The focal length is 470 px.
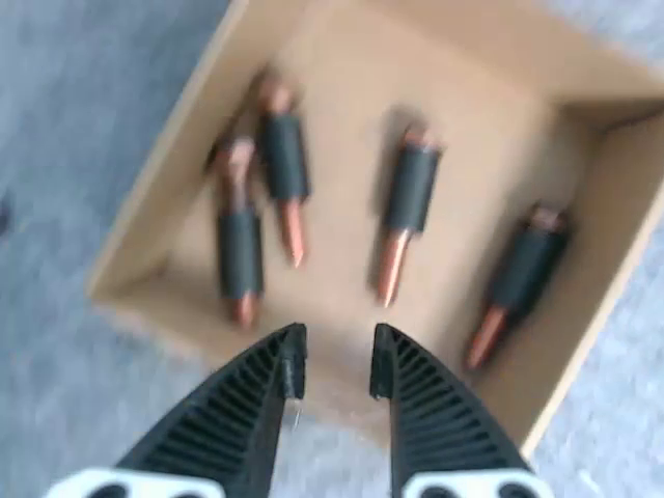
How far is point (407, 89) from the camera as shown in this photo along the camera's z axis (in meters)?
0.201

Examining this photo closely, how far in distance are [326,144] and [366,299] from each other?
0.226 ft

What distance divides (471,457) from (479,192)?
14.2cm

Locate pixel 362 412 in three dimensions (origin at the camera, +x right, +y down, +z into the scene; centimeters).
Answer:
(0.7, 6.0, 17.3)

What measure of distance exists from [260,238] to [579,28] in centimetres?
13.6

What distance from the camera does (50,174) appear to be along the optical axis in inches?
7.68

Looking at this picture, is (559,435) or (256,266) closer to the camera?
(256,266)

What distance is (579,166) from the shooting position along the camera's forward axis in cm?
20.5

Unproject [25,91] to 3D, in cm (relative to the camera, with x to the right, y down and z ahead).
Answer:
(-13.2, -6.5, 19.4)

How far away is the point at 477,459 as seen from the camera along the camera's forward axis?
0.261 ft

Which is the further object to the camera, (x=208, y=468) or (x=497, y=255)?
(x=497, y=255)

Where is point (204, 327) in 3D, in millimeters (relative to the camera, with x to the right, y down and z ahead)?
(-52, 29, 177)

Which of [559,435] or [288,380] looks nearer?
[288,380]

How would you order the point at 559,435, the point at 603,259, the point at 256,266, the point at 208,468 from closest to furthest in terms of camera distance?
the point at 208,468, the point at 603,259, the point at 256,266, the point at 559,435

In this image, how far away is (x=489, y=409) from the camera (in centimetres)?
18.4

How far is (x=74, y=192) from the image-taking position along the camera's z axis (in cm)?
19.6

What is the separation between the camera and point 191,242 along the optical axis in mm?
198

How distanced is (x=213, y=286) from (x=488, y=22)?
15.0cm

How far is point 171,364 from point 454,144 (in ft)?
0.504

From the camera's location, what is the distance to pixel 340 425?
6.14 inches

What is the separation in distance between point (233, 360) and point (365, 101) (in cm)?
13.3

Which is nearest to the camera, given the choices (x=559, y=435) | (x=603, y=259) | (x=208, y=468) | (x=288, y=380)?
(x=208, y=468)

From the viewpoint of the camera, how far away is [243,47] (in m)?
0.162
